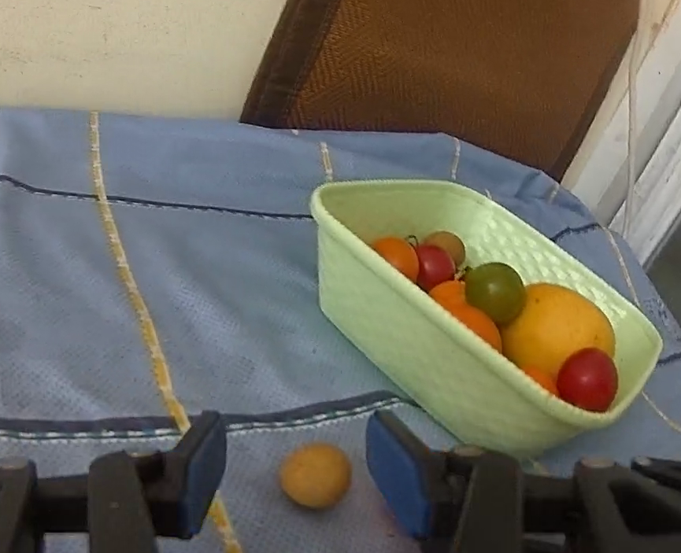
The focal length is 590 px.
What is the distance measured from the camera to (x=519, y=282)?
262 millimetres

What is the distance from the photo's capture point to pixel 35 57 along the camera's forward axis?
0.330 metres

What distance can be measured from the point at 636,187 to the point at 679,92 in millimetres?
126

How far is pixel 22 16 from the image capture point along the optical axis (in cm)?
30.9

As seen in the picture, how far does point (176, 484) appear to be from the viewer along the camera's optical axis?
0.098 metres

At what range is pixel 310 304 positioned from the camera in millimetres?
286

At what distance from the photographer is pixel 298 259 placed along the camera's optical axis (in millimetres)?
321

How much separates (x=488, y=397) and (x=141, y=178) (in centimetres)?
23.3

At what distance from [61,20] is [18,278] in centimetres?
20.4

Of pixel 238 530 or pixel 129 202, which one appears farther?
pixel 129 202

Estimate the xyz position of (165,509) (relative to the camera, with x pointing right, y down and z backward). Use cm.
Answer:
(-3.0, 4.1, -9.4)

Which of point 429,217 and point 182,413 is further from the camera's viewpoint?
point 429,217

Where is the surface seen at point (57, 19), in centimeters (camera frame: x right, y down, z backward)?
(-18.0, -16.8, -32.1)

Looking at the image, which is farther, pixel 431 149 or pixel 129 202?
pixel 431 149

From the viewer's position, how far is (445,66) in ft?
1.493

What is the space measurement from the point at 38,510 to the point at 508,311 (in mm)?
218

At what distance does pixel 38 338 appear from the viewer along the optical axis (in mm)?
196
